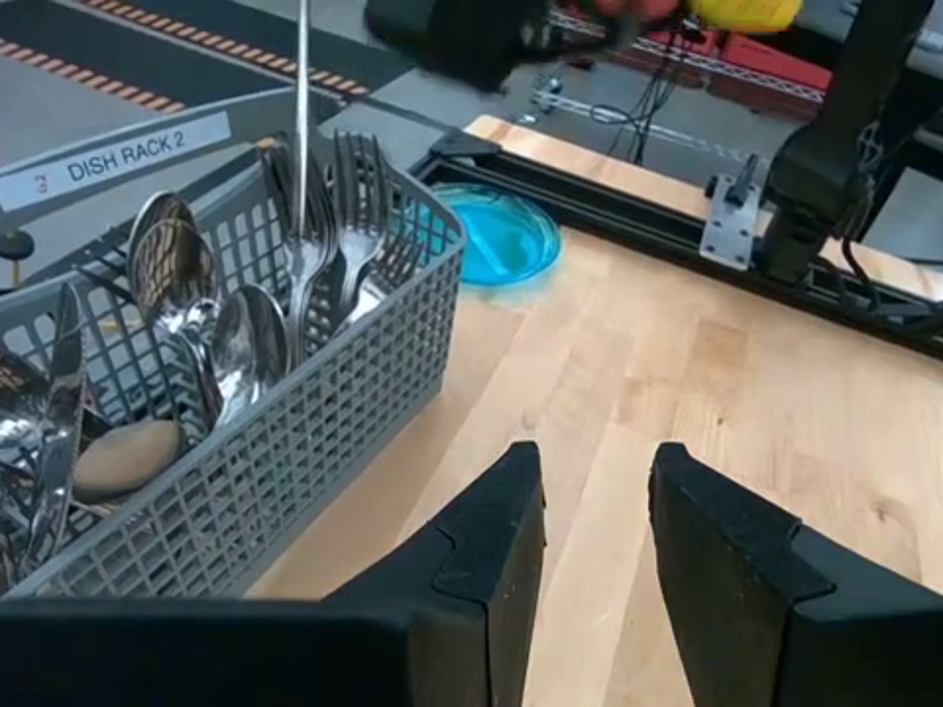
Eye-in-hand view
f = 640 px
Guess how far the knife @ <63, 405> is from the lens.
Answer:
around 231 mm
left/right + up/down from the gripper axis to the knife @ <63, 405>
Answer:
left by 187 mm and down by 39 mm
